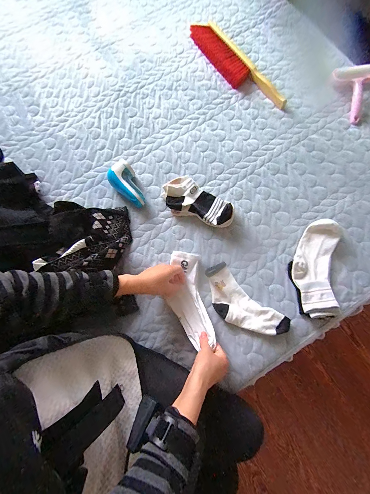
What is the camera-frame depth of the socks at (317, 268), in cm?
52.4
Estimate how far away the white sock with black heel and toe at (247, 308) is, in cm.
51.1
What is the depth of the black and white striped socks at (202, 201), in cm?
57.6
